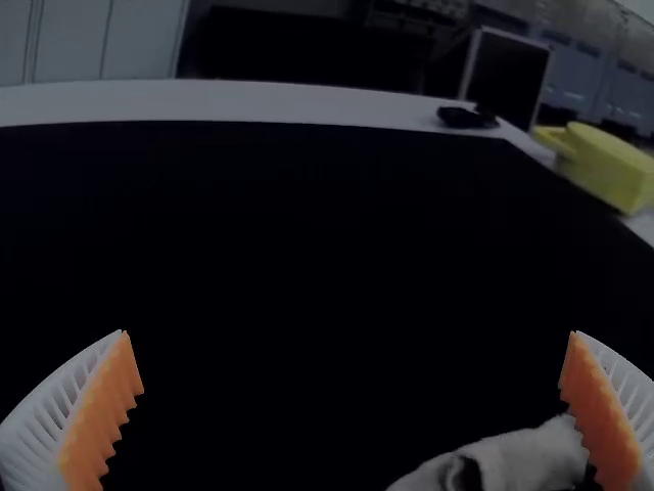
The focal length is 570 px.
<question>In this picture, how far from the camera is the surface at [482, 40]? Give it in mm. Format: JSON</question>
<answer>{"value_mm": 3136}</answer>
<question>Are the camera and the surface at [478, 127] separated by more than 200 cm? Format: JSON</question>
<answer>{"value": false}</answer>
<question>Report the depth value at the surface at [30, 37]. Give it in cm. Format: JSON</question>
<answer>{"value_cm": 254.6}</answer>
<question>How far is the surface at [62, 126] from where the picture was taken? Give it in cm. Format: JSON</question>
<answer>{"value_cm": 59.0}</answer>
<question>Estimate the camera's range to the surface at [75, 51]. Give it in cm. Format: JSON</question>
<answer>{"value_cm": 277.3}</answer>
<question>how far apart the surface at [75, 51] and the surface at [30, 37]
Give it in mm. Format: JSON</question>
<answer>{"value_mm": 348}</answer>
